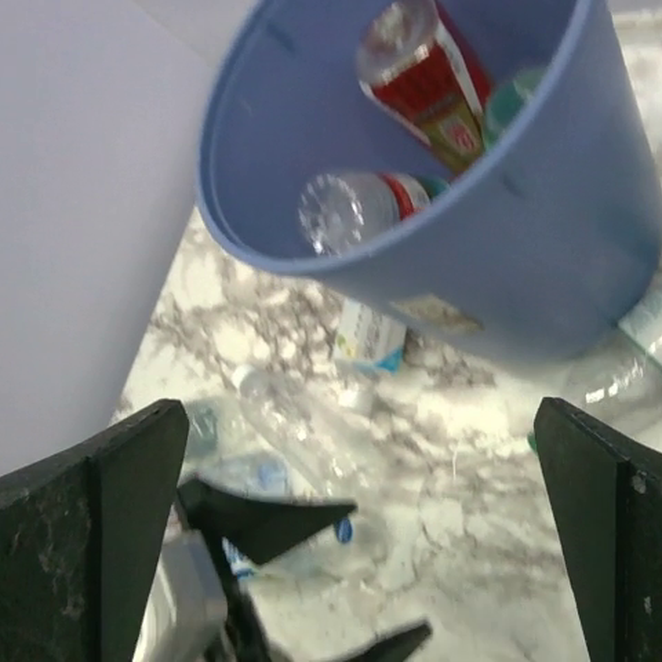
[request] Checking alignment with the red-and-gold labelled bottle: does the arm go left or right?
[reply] right
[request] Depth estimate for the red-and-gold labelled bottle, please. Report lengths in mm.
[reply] 374
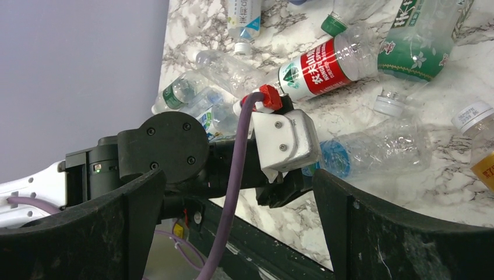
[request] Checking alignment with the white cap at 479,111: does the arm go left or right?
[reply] right
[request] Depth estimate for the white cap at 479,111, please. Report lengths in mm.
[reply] 222
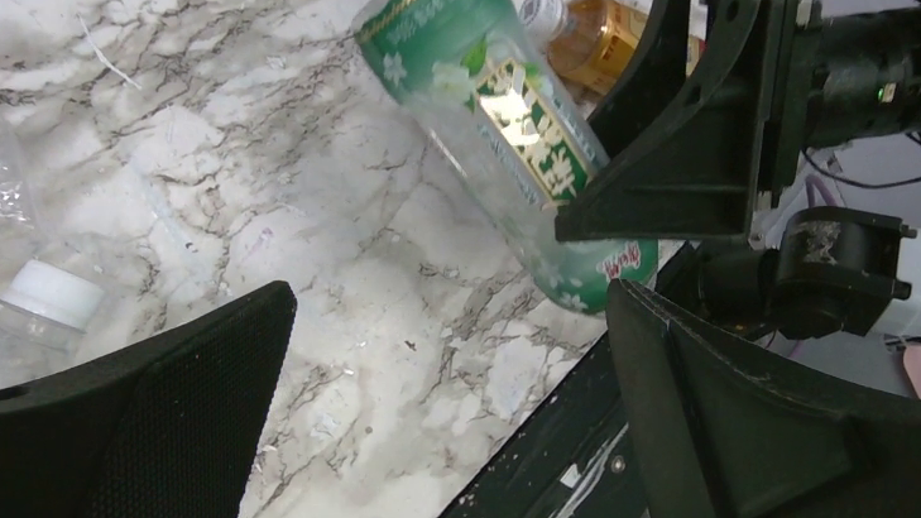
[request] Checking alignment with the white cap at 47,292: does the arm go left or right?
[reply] left
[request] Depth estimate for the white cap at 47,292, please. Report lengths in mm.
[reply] 205
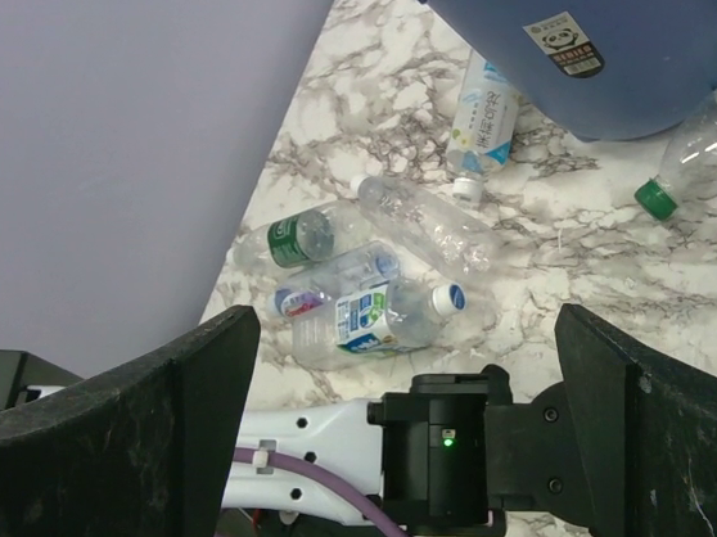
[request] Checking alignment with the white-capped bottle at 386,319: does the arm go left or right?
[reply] left
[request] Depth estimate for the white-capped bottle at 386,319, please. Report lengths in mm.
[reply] 530
